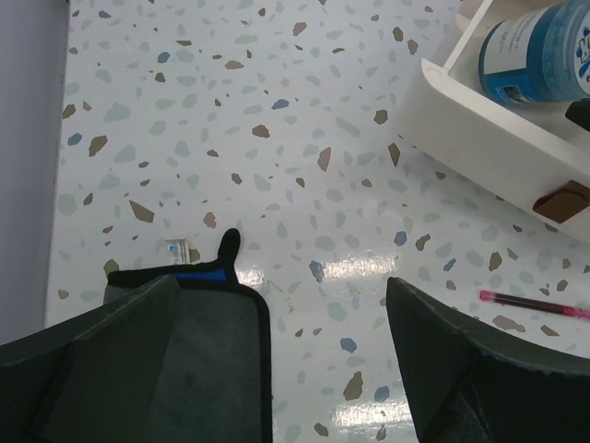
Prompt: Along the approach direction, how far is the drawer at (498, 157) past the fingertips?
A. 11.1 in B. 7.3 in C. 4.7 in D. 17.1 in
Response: C. 4.7 in

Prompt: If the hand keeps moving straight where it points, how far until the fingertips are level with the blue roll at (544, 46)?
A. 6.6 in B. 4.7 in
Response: A. 6.6 in

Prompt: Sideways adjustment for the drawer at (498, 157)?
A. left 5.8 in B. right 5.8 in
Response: B. right 5.8 in

